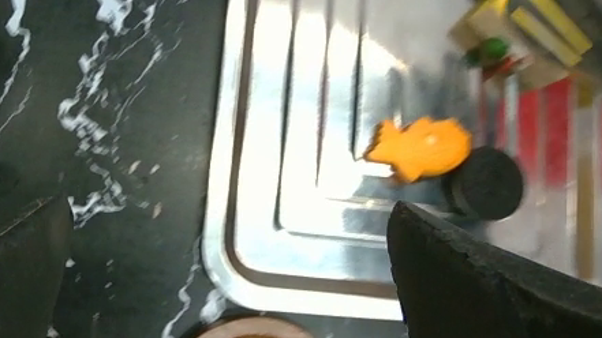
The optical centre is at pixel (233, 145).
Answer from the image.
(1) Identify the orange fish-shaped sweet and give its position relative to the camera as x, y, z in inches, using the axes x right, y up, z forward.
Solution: (4.5, -0.1, 12.5)
